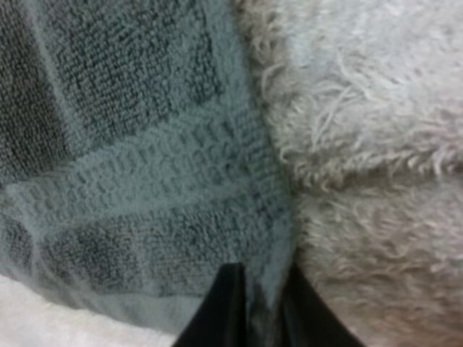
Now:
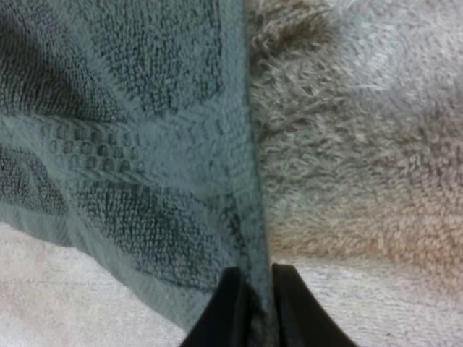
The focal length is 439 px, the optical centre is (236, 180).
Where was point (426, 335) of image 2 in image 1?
out of view
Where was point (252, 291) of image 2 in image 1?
on the gripper
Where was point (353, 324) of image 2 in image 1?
out of view
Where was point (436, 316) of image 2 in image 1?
out of view
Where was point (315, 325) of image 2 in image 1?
on the gripper
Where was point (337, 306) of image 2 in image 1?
out of view
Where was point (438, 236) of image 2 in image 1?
out of view
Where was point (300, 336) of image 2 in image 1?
on the gripper
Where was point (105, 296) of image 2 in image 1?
out of view
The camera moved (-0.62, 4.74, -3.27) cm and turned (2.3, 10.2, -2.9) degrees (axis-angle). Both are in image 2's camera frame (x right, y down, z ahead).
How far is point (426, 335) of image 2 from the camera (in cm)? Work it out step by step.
Match in image 1: out of view, so can't triangulate
Depth by eye ~ 13.7 cm
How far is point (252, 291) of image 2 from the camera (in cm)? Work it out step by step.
Match in image 1: it moves with the camera, so can't triangulate
Depth by eye ~ 8.9 cm
